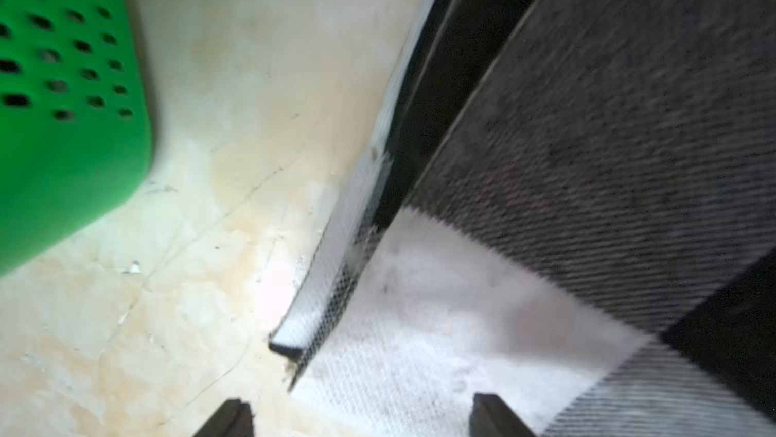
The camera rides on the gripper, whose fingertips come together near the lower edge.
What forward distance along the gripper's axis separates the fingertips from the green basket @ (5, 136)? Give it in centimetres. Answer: 2.4 centimetres.
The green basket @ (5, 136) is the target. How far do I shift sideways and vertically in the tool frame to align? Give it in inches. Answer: 3.5 inches to the left and 2.7 inches up.
